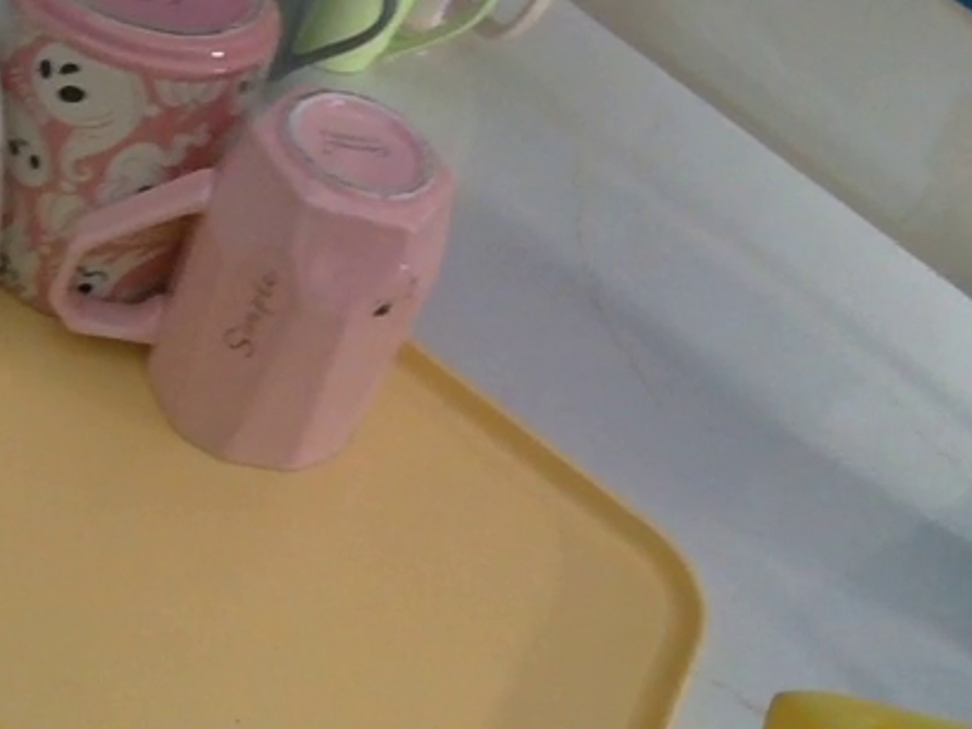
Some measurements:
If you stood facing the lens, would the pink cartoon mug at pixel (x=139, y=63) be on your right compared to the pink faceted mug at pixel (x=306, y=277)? yes
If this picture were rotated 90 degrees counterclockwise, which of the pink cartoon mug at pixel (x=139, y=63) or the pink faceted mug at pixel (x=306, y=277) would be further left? the pink cartoon mug
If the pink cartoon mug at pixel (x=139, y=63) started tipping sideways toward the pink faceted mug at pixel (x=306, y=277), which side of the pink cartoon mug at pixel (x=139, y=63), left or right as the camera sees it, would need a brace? right
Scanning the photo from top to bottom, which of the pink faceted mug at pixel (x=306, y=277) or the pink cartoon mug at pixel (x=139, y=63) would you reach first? the pink cartoon mug
